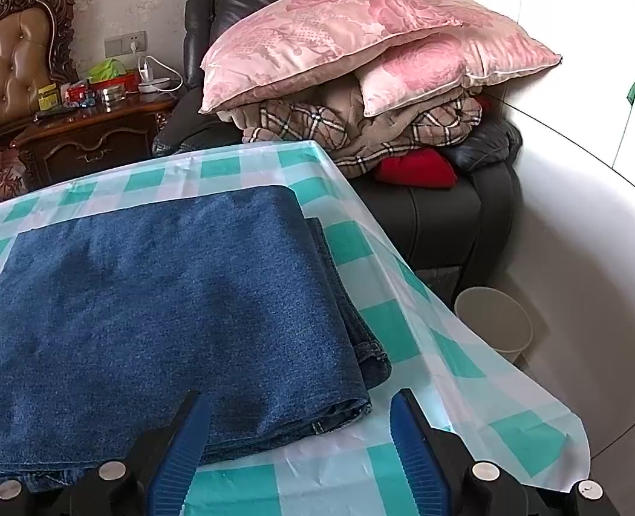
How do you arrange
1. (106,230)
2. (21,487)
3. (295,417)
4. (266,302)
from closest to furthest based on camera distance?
(21,487) → (295,417) → (266,302) → (106,230)

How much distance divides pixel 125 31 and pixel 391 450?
1.614m

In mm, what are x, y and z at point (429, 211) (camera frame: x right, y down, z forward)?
(247, -107, 804)

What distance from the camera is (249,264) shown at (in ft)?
0.883

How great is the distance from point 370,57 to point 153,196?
52.3 centimetres

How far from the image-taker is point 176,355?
0.211m

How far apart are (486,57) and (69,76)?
4.733ft

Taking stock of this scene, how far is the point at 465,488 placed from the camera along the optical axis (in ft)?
0.220

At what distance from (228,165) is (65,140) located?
2.716 ft

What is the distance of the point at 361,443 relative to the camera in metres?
0.204

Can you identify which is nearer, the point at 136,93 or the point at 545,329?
the point at 545,329

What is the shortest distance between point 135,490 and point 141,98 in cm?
128.8

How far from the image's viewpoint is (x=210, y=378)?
0.659 ft

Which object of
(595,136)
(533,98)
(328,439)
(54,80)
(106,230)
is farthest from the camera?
(54,80)

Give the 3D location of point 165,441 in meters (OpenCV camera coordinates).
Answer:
(-0.039, 0.046, 0.082)

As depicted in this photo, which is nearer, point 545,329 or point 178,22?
point 545,329

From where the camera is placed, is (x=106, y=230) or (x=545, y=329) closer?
(x=106, y=230)

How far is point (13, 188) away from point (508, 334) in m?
1.542

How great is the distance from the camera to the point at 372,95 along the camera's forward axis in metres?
0.746

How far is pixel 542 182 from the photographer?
0.804 meters

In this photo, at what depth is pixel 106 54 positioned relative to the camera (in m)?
1.170

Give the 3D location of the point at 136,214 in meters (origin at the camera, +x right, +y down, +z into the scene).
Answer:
(-0.161, -0.043, 0.307)

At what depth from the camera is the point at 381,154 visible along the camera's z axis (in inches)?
30.92
